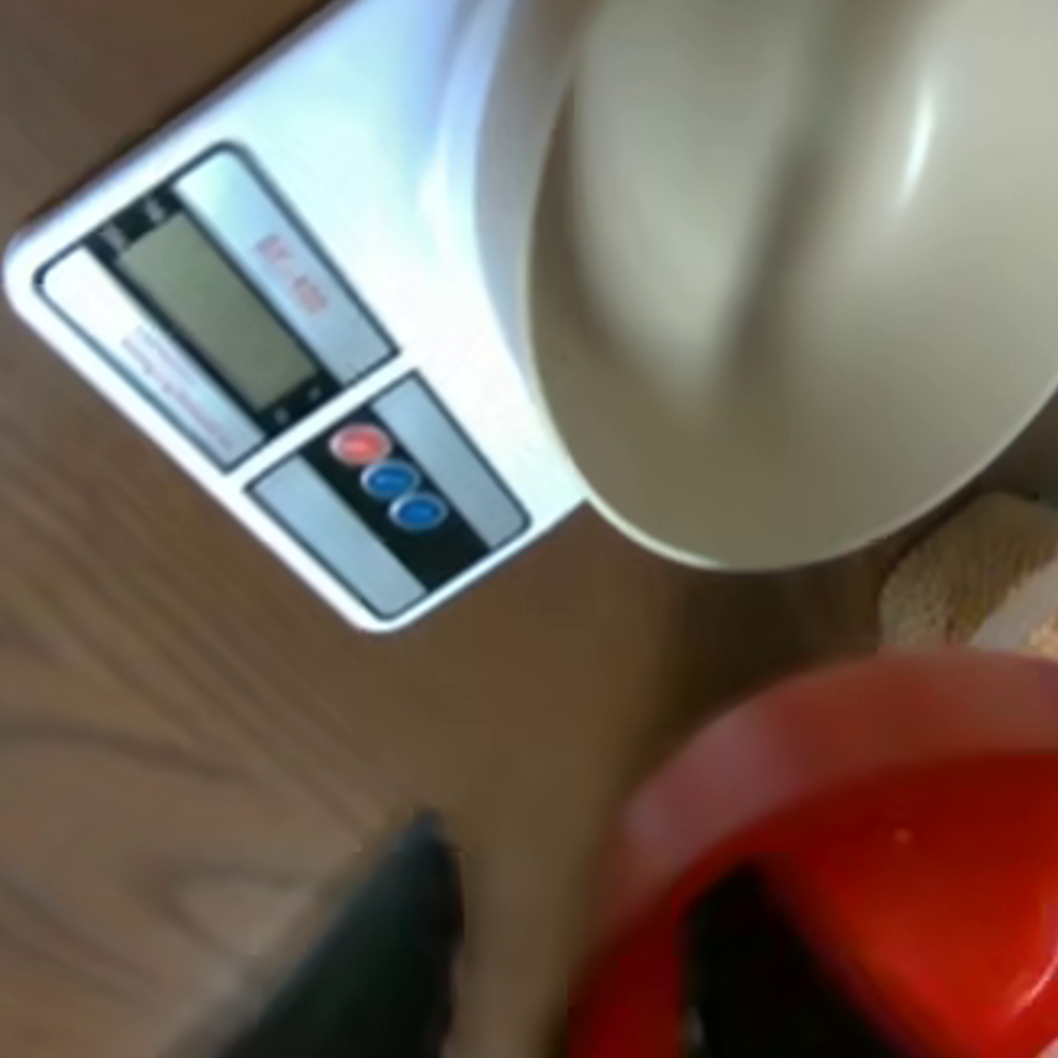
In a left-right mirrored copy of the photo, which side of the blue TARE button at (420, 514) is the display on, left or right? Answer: right
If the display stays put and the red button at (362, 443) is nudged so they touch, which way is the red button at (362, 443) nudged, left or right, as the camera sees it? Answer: left
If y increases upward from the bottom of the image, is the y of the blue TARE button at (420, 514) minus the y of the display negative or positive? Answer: negative
